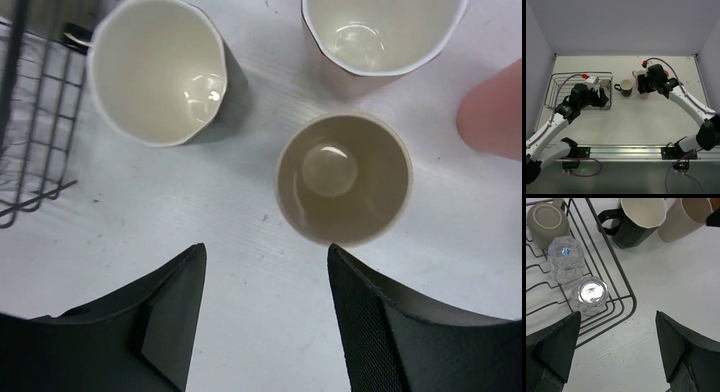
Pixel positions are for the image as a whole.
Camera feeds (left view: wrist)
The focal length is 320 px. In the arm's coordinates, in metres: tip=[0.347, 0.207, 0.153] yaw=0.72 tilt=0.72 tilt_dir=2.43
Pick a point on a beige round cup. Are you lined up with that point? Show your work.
Beige round cup: at (343, 175)
Going straight down, the gripper lands at: (285, 194)
Gap right in the image ≈ 0.051 m
Gap up in the image ≈ 0.018 m
Image right, in the arm's axes = (cos(yaw), sin(yaw)) = (cos(0.72), sin(0.72)) = (0.752, 0.659)
Image up, in the arm's axes = (-sin(yaw), cos(yaw)) = (-0.659, 0.752)
Move = gap right * image right + gap up * image up = 0.051 * (0.752, 0.659) + 0.018 * (-0.659, 0.752) = (0.026, 0.047) m
Goal = tip + move = (0.347, 0.207) + (0.026, 0.047) = (0.373, 0.254) m
Length of the move = sqrt(0.026^2 + 0.047^2) = 0.054 m
Lined up (within 0.02 m)? 0.054 >= 0.02, so no
